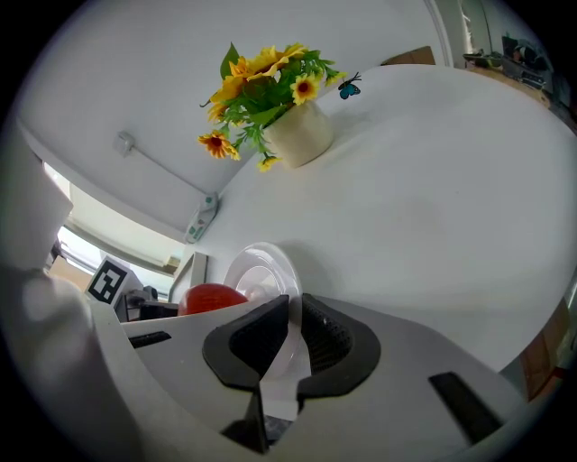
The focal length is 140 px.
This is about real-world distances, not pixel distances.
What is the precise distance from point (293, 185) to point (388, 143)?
13.5 centimetres

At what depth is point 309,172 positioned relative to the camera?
0.185m

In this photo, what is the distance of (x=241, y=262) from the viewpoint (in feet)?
0.530

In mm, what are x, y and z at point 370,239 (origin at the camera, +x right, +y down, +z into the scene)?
(61, 6, 103)

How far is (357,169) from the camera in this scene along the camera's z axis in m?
0.136

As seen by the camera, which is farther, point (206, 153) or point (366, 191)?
point (206, 153)

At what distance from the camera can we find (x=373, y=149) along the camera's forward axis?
0.132 meters

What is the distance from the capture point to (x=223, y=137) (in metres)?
0.104

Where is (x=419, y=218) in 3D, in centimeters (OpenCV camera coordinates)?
(9.6, -1.0, 8.3)

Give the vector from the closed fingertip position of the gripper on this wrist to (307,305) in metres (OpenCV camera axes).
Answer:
(0.017, 0.002, -0.011)

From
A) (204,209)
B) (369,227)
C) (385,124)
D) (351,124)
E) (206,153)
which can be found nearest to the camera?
(369,227)

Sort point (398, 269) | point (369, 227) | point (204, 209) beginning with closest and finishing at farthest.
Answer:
point (398, 269) < point (369, 227) < point (204, 209)

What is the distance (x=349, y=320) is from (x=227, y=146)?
0.172 meters

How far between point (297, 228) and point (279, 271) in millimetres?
54

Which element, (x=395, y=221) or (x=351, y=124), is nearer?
(x=395, y=221)

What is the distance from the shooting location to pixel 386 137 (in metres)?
0.125

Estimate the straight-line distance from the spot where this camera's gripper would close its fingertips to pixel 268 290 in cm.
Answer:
3.8

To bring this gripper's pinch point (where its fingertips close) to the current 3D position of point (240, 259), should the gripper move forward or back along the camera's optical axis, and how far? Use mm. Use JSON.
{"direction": "forward", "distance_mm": 55}

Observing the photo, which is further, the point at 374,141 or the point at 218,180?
the point at 218,180

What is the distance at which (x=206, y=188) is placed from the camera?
55.6 centimetres

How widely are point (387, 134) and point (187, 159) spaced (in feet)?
2.181

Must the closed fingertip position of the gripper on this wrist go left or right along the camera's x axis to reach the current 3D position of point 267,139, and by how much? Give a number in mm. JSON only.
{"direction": "left", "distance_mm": 31}

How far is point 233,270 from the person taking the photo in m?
0.166

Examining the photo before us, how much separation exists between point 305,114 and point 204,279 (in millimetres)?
358

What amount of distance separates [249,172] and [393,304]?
0.403m

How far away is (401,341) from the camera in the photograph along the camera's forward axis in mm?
61

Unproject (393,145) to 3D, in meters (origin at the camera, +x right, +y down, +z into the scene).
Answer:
(0.109, -0.095, 0.116)
